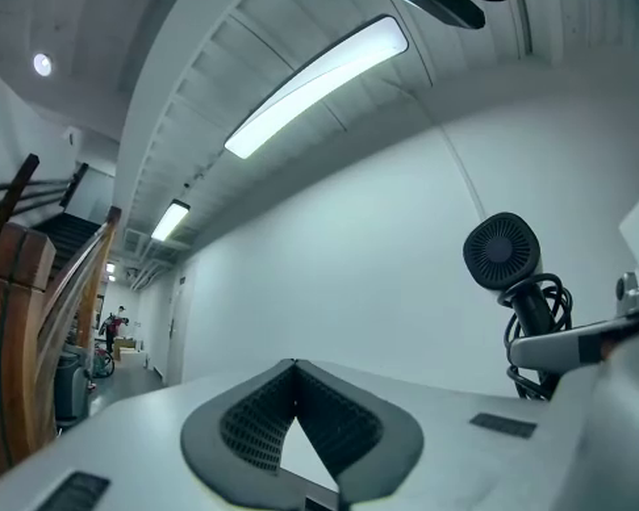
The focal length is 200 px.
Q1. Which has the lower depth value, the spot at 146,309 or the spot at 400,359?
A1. The spot at 400,359.

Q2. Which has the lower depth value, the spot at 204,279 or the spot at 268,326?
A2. The spot at 268,326.

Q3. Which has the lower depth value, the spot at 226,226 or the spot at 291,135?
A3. The spot at 291,135.

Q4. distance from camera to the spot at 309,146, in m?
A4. 1.67 m.

